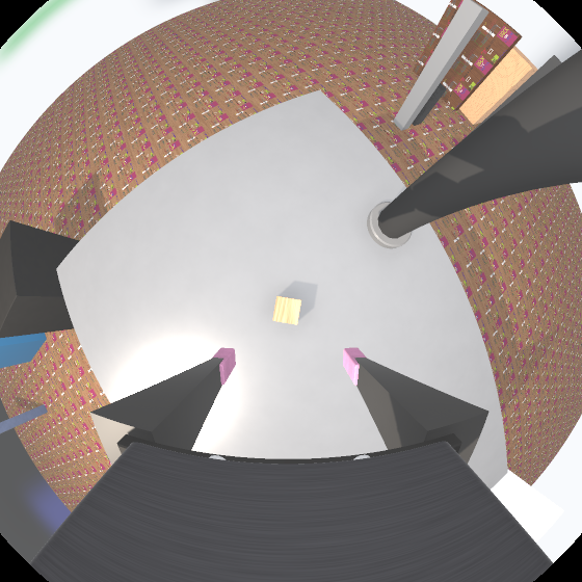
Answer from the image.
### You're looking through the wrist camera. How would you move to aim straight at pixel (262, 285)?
left: 0.047 meters, then up: 0.034 meters

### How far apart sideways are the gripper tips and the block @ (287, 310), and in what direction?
left: 0.003 meters

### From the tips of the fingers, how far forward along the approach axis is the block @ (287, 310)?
0.222 meters

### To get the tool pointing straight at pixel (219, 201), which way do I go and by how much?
left: 0.133 meters, then up: 0.196 meters

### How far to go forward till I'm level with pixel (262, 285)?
0.266 meters

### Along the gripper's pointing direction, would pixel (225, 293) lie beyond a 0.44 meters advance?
no

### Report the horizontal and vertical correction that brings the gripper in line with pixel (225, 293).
left: 0.115 meters, then up: 0.019 meters

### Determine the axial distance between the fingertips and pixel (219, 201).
0.283 meters

